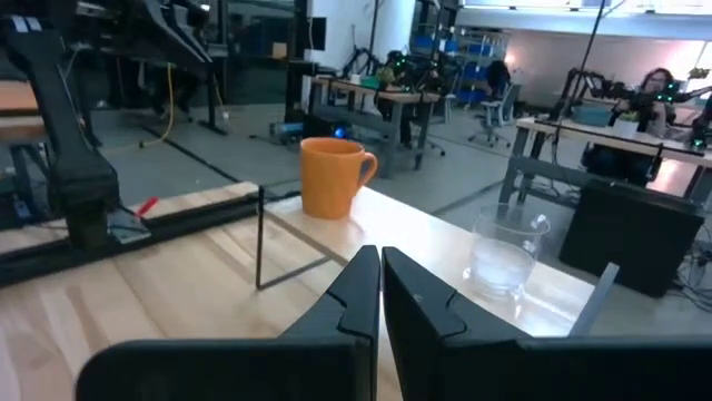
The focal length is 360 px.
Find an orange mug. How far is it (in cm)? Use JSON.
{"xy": [335, 157], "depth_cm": 46.7}
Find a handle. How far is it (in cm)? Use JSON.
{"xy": [369, 157], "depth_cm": 51.8}
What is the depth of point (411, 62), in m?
3.662
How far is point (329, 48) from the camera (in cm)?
460.1
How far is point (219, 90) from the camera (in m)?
4.761
